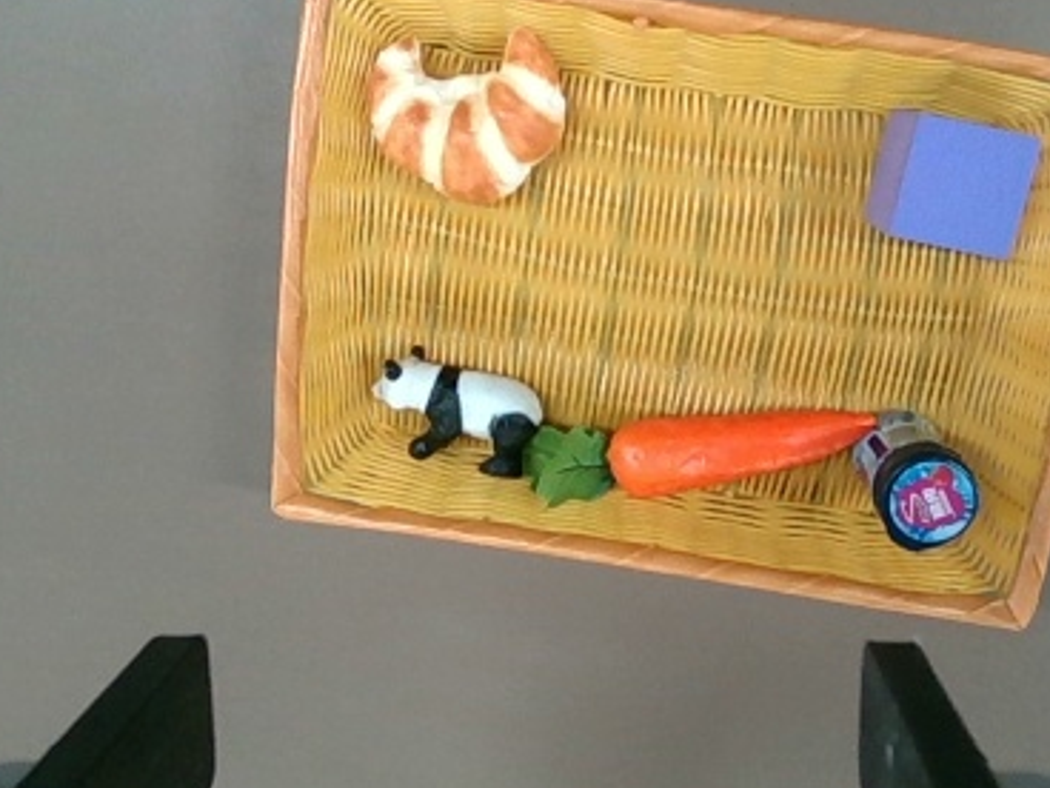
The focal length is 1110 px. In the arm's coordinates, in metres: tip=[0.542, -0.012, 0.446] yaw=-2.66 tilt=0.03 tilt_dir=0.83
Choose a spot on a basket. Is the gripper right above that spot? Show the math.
Basket: at (689, 264)
Spot straight below the gripper: (613, 322)
Error right in the picture ≈ 0.042 m
Error up in the picture ≈ 0.031 m
Picture right, in the arm's axes = (cos(yaw), sin(yaw)) = (cos(-2.66), sin(-2.66)) = (-0.886, -0.463)
Picture up, in the arm's axes = (-sin(yaw), cos(yaw)) = (0.463, -0.886)
Move = error right × picture right + error up × picture up = 0.042 × (-0.886, -0.463) + 0.031 × (0.463, -0.886) = (-0.023, -0.047) m
Target = tip + move = (0.542, -0.012) + (-0.023, -0.047) = (0.519, -0.059) m
Length of the move = √((-0.023)² + (-0.047)²) = 0.052 m
Lined up (within 0.02 m)? 0.052 ≥ 0.02, so no
